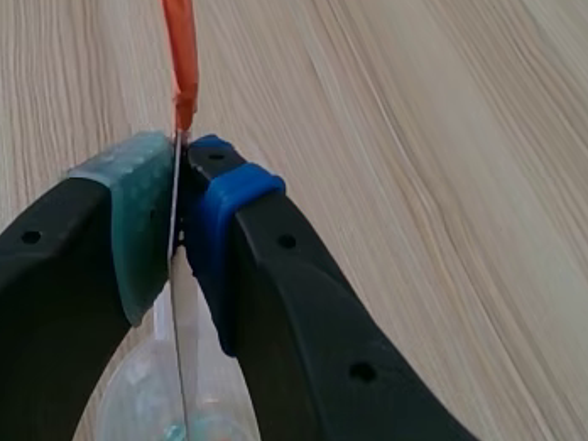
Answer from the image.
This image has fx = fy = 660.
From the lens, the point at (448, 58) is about 49.7 centimetres away.
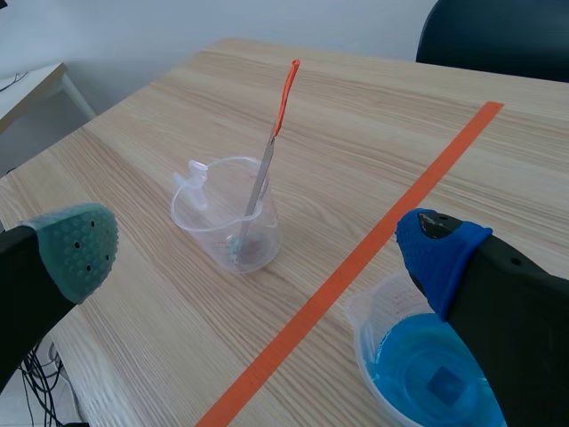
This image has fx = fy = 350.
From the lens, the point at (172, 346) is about 32.2 centimetres away.
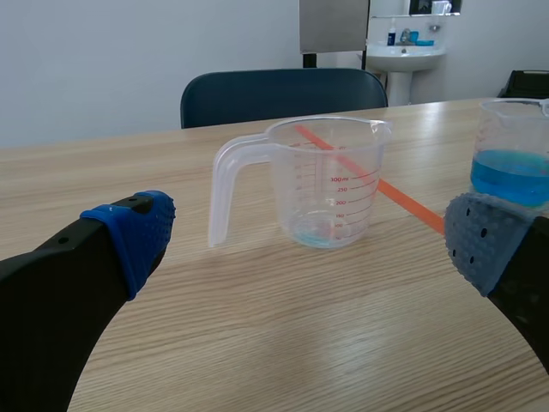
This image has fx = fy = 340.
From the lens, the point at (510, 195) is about 32.0 centimetres away.
